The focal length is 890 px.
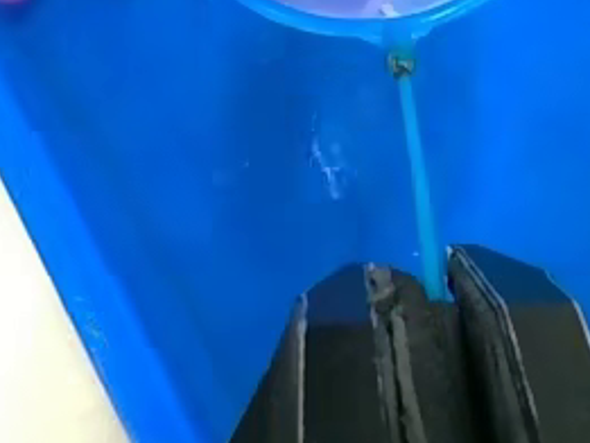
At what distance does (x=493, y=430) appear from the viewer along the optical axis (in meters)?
0.065

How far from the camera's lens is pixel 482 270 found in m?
0.081

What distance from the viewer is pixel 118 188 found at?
0.255 meters

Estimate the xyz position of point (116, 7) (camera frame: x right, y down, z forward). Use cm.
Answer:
(-5.7, -6.9, 29.3)

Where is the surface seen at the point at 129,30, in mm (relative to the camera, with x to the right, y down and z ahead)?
(-52, -60, 286)

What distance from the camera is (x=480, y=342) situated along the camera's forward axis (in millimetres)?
72

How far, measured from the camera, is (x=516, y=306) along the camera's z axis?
0.072 m

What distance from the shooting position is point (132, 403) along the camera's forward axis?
0.145m

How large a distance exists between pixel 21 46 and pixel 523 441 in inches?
10.40

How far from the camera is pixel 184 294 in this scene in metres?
0.233

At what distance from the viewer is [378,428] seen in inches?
2.49

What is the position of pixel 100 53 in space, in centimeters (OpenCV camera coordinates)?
(-6.0, -5.3, 28.3)

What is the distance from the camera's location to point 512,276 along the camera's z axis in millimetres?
78
